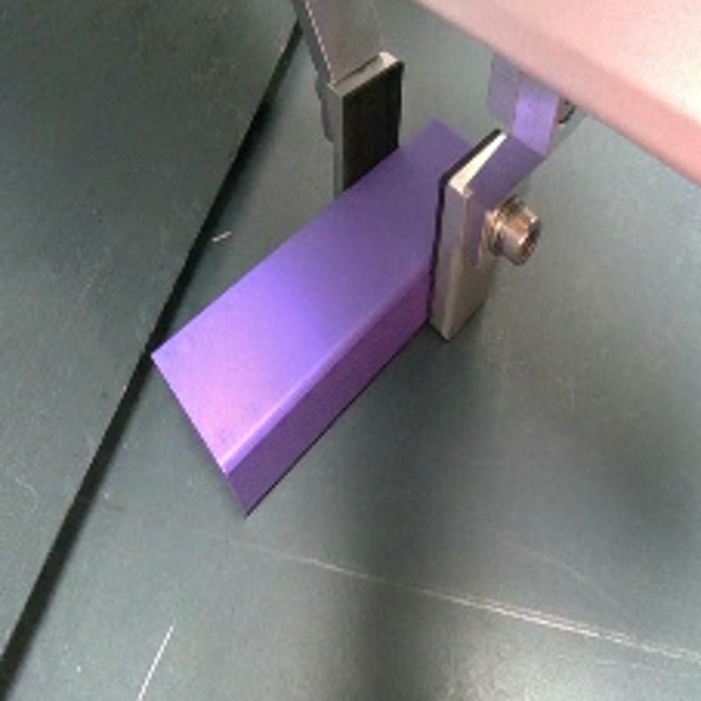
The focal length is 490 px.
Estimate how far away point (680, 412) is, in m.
0.129
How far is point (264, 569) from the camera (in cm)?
11.2
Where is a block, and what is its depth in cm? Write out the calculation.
Pixel: (270, 365)
Opposite edges: (279, 251), (388, 360)
Size in pixels = √((388 - 279)² + (360 - 251)²) = 154 px
Real size ≈ 4.4 cm
Depth = focal length × real size / size in pixels = 490 × 4.4 / 154 = 14.0 cm
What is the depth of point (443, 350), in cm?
13.9
